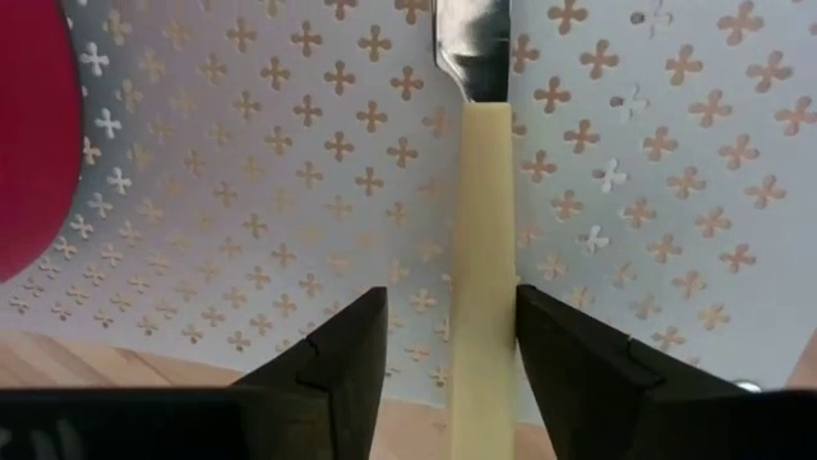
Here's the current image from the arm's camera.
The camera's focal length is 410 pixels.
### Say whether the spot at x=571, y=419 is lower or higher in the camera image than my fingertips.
The spot at x=571, y=419 is lower in the camera image.

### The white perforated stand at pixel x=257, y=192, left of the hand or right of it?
Easy: left.

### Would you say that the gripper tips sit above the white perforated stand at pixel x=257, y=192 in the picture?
No.

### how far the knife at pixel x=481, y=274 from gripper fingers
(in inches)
About 0.7 in.

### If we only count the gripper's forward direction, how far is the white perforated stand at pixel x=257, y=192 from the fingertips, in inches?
About 0.4 in, forward only.

